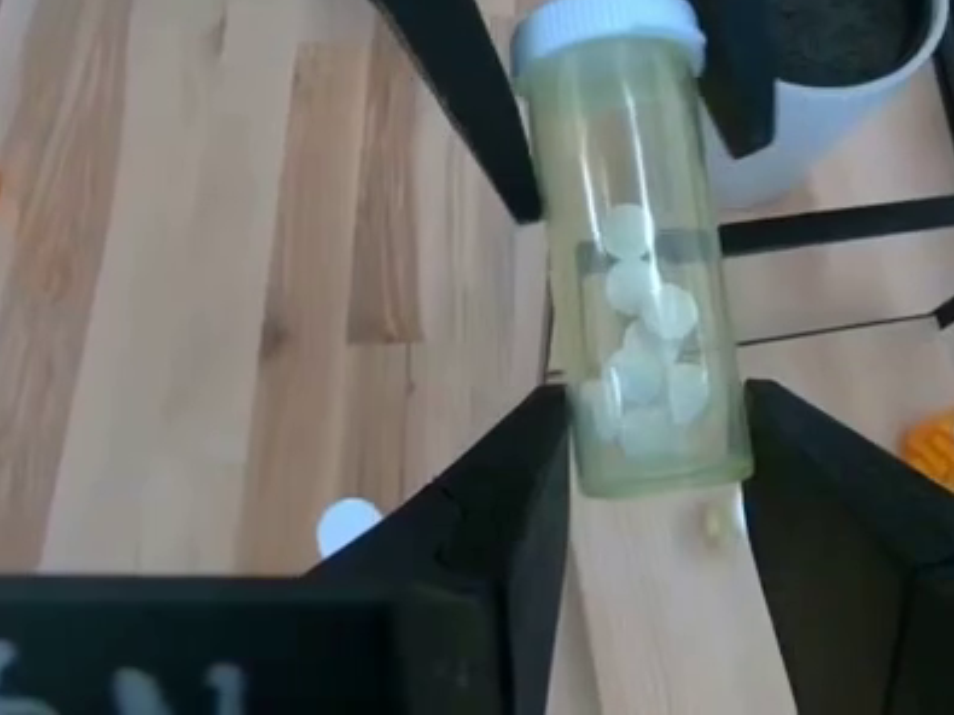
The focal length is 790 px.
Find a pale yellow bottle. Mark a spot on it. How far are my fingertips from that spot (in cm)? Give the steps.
Where the fingertips would meet: at (651, 418), depth ~ 10.9 cm
Pale yellow bottle: at (607, 42), depth ~ 10.1 cm
Ahead = object depth - fingertip depth = 10.1 - 10.9 = -0.8 cm
Right of the fingertips ~ -0.6 cm
Down from the fingertips ~ -5.0 cm
Distance = sqrt(ahead**2 + right**2 + down**2) = sqrt((-0.8)**2 + (-0.6)**2 + (-5.0)**2) = 5.1 cm
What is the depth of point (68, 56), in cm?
45.9
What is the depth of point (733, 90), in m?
0.108
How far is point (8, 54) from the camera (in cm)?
45.6
